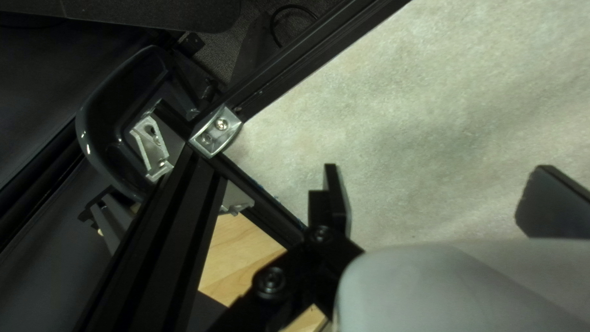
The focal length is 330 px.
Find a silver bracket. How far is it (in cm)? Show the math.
Location: (216, 130)
Edges: (197, 148), (233, 113)
Span in pixels = sqrt((233 - 197)**2 + (148 - 113)**2) = 50 px
Physical span ~ 3.4 cm
Distance = focal length * physical span / span in pixels = 330 * 3.4 / 50 = 22.4 cm
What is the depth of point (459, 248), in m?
0.08
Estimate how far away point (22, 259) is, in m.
0.44
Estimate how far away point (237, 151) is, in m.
0.25
